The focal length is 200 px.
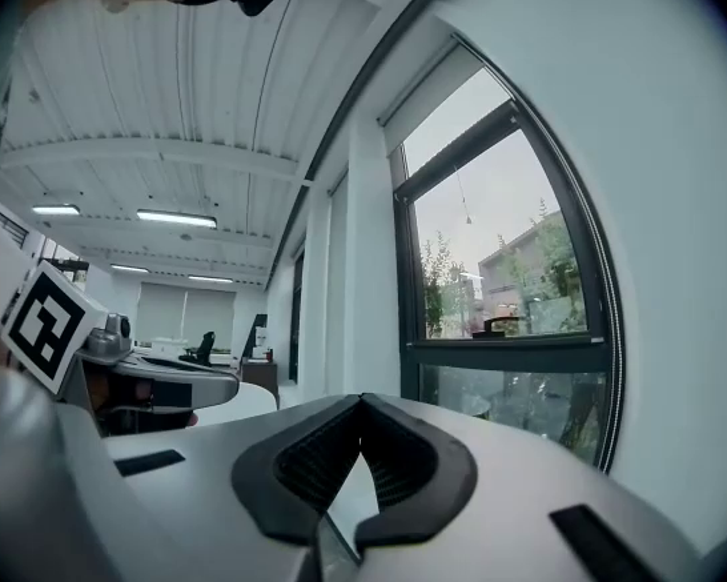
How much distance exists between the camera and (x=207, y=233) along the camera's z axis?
2.903 m

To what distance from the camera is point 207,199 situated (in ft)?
7.335

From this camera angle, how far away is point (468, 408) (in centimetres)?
71.9

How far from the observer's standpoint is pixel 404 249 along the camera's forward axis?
0.978 metres

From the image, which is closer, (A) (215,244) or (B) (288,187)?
(B) (288,187)

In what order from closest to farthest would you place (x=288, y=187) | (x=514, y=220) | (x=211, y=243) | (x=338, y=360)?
(x=514, y=220) < (x=338, y=360) < (x=288, y=187) < (x=211, y=243)

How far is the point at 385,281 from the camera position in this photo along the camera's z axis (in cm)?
91.7

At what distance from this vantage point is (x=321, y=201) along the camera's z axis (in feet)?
6.272

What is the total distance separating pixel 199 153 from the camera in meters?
1.406

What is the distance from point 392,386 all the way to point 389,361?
0.374 ft

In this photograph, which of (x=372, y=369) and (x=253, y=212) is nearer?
(x=372, y=369)

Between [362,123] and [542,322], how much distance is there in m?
1.445

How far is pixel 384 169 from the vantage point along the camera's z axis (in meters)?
1.089

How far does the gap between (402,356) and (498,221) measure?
2.242 feet

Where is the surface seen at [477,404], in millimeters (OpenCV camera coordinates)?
(459, 452, 687)

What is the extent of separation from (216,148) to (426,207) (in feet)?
6.881

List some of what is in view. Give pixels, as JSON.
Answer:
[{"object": "window", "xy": [511, 316]}]

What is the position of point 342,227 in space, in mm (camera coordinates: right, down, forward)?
(-162, -505, 1551)
